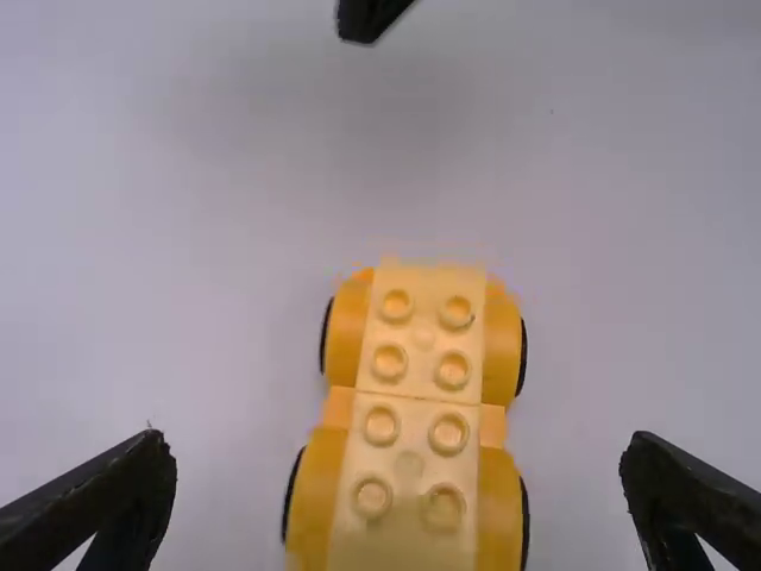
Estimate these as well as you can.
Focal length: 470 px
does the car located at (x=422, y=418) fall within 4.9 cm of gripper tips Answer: Yep.
